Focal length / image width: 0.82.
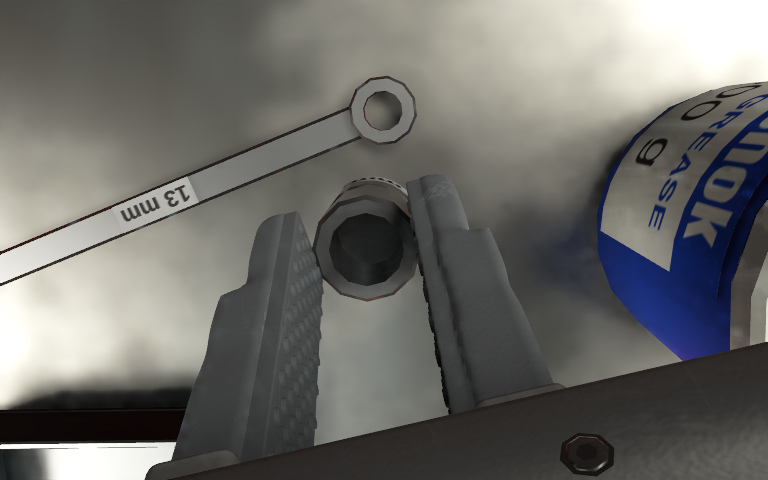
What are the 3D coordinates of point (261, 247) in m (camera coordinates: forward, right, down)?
(0.136, -0.026, 0.002)

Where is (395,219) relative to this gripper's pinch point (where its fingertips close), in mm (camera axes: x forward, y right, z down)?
(-4, 8, -3)

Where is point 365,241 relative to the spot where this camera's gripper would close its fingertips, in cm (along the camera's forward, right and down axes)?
(2.0, 0.0, 0.3)

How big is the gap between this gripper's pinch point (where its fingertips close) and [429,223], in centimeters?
2.9

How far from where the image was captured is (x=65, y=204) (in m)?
0.245

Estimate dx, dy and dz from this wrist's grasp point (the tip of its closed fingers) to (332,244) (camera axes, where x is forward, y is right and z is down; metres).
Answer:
(0.006, -0.008, 0.003)

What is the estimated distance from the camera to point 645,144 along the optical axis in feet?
0.702

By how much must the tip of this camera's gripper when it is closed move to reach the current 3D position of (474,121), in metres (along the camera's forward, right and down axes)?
(0.082, 0.039, -0.042)

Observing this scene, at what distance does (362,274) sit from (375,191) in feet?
0.071

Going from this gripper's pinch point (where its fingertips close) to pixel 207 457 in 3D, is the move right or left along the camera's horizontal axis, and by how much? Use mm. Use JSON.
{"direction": "left", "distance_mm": 18}

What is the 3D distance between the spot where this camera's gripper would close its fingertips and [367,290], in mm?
14

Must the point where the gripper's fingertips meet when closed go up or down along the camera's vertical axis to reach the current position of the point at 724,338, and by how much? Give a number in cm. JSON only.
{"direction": "down", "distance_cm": 2.5}

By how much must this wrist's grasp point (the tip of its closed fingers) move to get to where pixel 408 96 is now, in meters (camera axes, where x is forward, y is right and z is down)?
(0.072, 0.014, -0.049)

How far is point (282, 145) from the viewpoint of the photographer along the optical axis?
233 mm

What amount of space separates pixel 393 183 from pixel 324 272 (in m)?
0.038

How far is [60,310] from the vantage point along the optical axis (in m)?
0.254

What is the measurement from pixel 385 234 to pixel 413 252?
23 mm

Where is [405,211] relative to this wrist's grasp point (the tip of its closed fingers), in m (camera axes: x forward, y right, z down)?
(0.000, 0.010, -0.005)

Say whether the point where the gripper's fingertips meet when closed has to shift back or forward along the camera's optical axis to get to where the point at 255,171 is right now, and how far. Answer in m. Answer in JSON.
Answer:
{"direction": "forward", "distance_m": 0.083}

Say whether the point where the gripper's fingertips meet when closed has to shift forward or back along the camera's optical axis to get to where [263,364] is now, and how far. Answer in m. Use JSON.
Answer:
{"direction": "back", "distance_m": 0.050}
